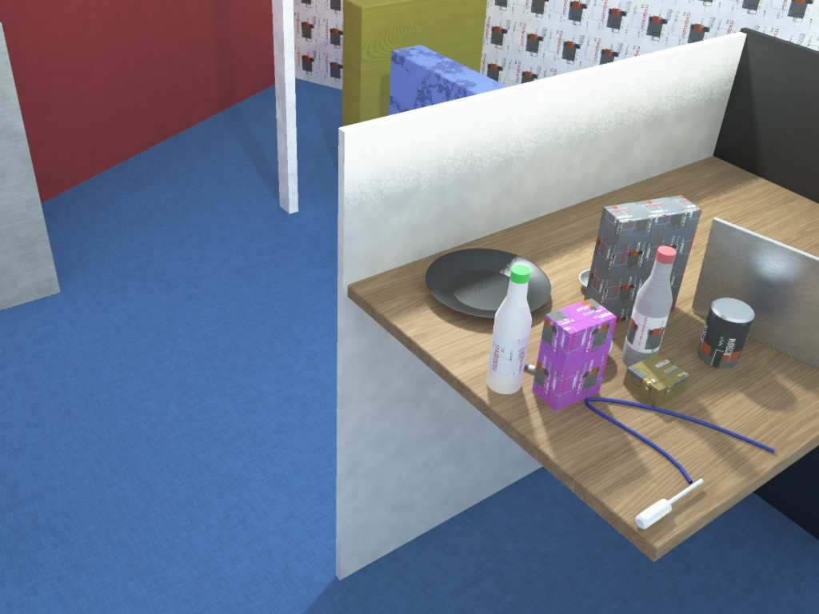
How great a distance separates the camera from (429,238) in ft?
5.810

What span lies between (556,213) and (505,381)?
674 millimetres

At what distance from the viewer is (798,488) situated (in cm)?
240.7

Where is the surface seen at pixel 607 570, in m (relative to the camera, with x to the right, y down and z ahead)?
(0.528, 0.703, 2.283)

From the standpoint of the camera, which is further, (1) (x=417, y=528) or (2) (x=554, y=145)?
(1) (x=417, y=528)

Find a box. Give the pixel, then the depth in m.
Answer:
(656,380), 1.439 m

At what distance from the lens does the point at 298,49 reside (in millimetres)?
5011

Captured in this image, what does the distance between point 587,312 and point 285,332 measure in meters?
1.838

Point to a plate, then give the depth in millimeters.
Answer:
(482, 281), 1722 millimeters

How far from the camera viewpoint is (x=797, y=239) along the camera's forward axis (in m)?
1.941

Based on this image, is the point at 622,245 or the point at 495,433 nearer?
the point at 622,245

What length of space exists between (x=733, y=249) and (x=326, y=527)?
134.8cm

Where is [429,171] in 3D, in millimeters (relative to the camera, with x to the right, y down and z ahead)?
(40, -265, 1676)

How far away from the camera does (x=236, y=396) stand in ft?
9.092

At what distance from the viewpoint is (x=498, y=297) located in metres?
1.676

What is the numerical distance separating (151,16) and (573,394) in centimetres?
329.9

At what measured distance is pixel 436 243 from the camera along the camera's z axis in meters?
1.792

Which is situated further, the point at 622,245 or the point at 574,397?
the point at 622,245

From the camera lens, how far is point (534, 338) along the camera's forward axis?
5.183 ft
